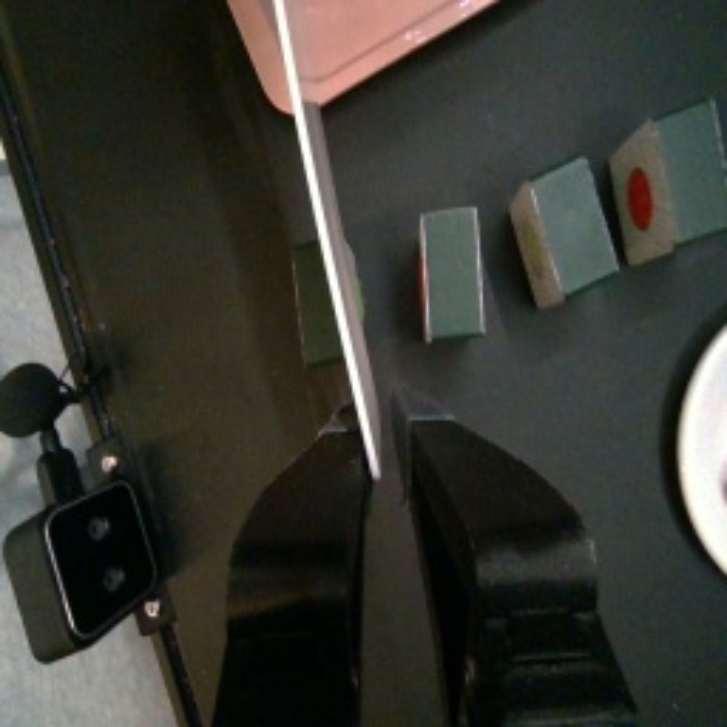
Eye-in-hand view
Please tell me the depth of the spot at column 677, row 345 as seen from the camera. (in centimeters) 25.7
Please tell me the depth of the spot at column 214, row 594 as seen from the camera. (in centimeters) 27.6
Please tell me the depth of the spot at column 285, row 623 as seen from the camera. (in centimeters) 7.1
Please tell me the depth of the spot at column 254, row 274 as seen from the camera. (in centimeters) 27.4
